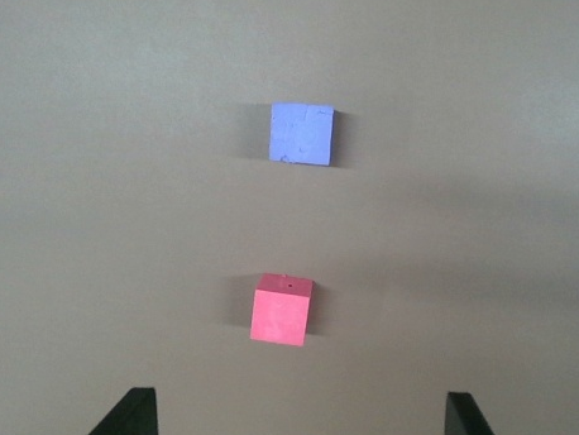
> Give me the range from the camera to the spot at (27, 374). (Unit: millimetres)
649 millimetres
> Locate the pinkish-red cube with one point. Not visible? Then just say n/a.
(281, 311)
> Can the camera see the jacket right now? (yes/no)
no
